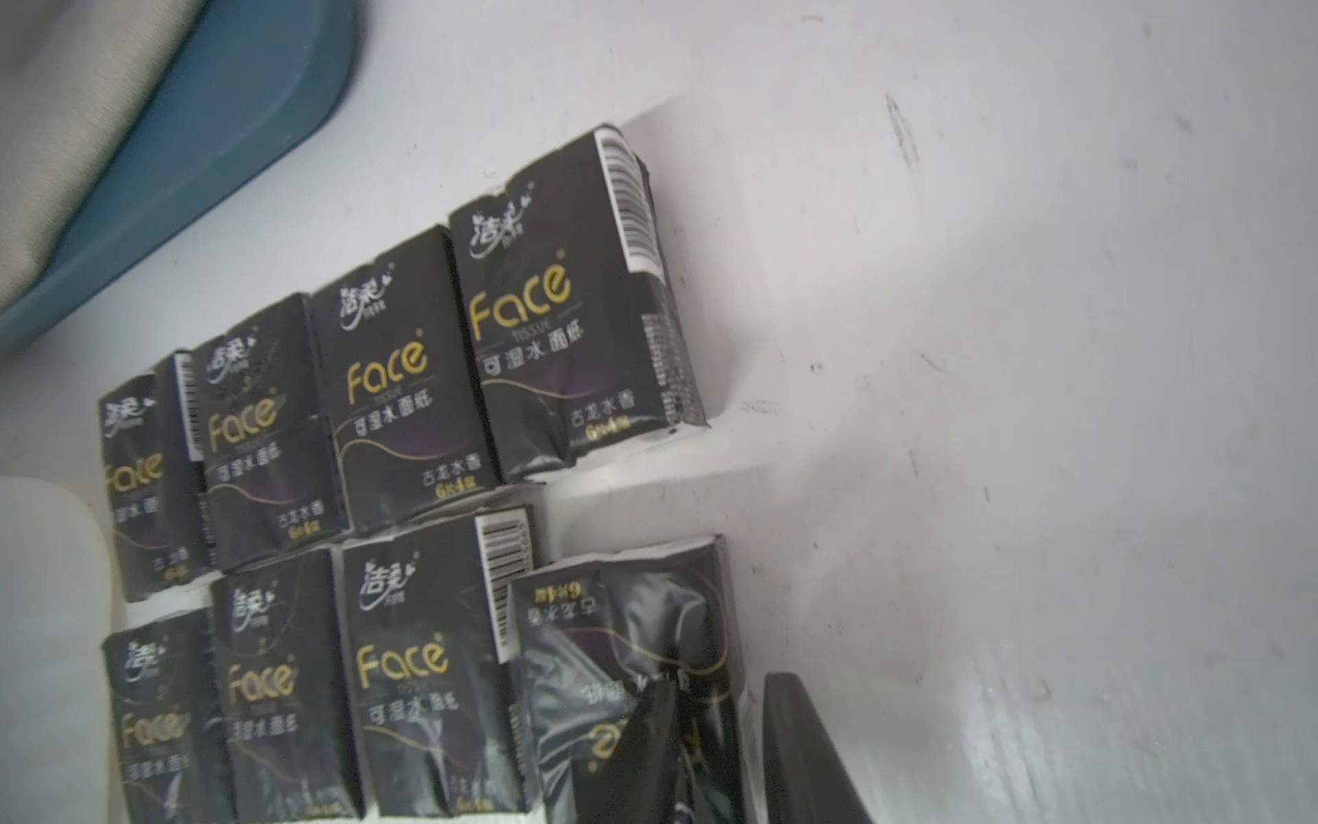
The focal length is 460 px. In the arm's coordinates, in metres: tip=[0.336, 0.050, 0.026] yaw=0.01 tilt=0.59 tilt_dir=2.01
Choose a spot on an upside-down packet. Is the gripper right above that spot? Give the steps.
Upside-down packet: pixel (627, 635)
Where the gripper would land: (690, 691)
Offset right in the image ≈ -0.010 m
Offset up in the image ≈ 0.012 m
Image right, in the arm's axes = (cos(yaw), sin(yaw)) = (cos(0.01), sin(0.01)) = (1.000, 0.010)
Image up, in the arm's axes = (-sin(yaw), cos(yaw)) = (-0.010, 1.000)
Move = offset right × image right + offset up × image up = -0.010 × (1.000, 0.010) + 0.012 × (-0.010, 1.000) = (-0.010, 0.012) m
Target = tip + move = (0.336, 0.050) + (-0.010, 0.012) = (0.326, 0.062) m
Length of the move = √((-0.010)² + 0.012²) = 0.016 m
Lined up (within 0.02 m)? 0.016 < 0.02, so yes
